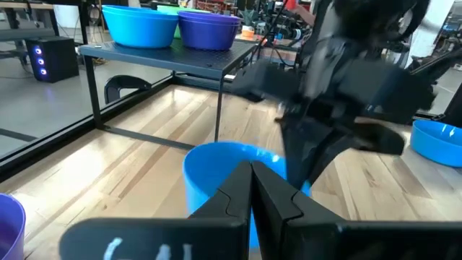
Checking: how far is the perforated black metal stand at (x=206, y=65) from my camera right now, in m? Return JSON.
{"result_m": 0.324}

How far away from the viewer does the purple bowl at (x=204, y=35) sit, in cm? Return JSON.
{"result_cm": 40.8}

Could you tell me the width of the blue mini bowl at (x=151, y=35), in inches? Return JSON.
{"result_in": 1.9}

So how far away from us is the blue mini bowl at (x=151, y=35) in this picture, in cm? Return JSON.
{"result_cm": 37.0}

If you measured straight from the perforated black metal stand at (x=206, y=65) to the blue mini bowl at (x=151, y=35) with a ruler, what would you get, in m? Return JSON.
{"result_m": 0.119}

